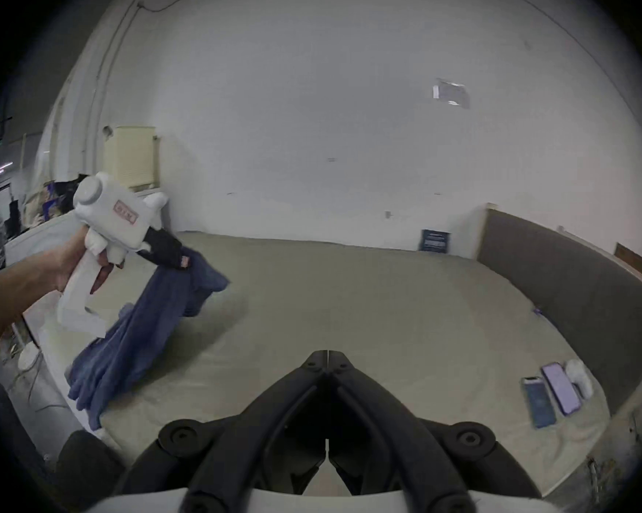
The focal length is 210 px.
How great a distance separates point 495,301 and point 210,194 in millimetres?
1640

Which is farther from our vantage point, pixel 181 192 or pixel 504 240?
pixel 181 192

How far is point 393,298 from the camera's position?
62.1 cm

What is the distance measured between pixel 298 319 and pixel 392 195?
2.849 feet

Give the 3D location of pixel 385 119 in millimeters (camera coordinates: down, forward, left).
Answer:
(-741, 935, -337)

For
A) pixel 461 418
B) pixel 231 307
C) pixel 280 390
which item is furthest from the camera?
pixel 231 307

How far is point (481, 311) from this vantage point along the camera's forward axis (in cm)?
51.1

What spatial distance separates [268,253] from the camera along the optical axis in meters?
0.98

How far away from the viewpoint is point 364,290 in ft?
2.19

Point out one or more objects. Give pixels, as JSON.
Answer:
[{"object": "hanging blue shirt", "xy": [130, 335]}]

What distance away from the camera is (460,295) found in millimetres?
613

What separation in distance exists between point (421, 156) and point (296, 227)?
82.9 cm

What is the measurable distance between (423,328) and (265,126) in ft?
4.16

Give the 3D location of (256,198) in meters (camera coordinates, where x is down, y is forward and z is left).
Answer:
(-0.354, 1.207, 0.394)

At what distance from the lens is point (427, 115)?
2.877 ft

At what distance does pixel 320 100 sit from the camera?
955mm

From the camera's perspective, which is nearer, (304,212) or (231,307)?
(231,307)

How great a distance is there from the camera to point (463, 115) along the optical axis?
81.8cm
